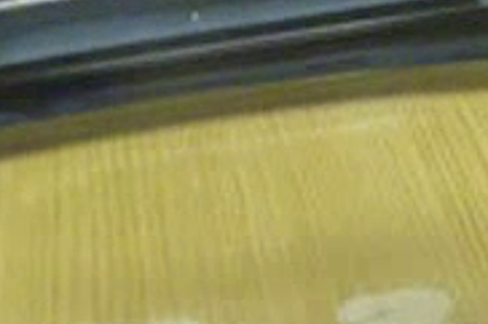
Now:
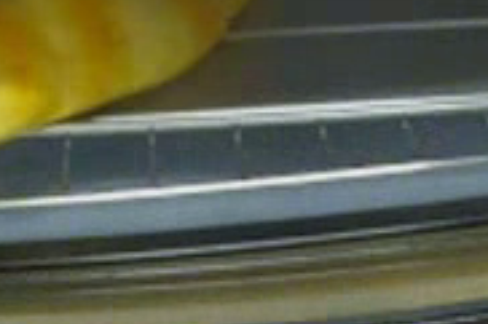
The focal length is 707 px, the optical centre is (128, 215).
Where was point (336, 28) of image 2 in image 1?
out of view
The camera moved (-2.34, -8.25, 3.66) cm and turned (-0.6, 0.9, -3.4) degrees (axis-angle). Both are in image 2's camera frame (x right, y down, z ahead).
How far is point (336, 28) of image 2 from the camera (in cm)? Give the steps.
Match in image 1: out of view, so can't triangulate
Depth by eye ≈ 25.0 cm
